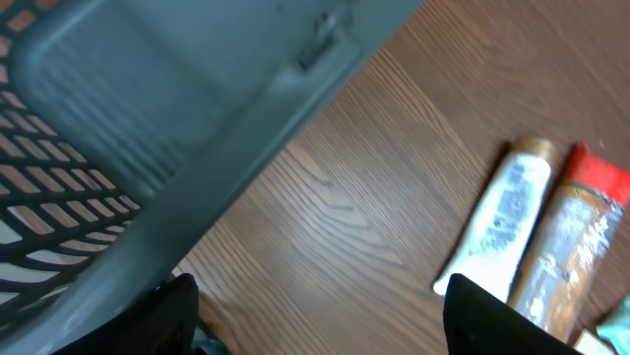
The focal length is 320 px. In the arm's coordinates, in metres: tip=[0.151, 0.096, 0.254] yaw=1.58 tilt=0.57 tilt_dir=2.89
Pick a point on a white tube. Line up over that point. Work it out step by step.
White tube: at (486, 257)
Where the gripper would land: (275, 229)
Offset right in the image ≈ 0.233 m
Offset up in the image ≈ -0.030 m
Image right, in the arm's axes = (cos(yaw), sin(yaw)) = (cos(1.58), sin(1.58)) = (-0.009, 1.000)
Image up, in the arm's axes = (-sin(yaw), cos(yaw)) = (-1.000, -0.009)
Move = offset right × image right + offset up × image up = 0.233 × (-0.009, 1.000) + (-0.030) × (-1.000, -0.009) = (0.028, 0.233) m
Goal = tip + move = (0.151, 0.096) + (0.028, 0.233) = (0.179, 0.329) m
Length of the move = √(0.028² + 0.233²) = 0.235 m
Lined up to begin with (within 0.02 m)? 0.235 ≥ 0.02, so no
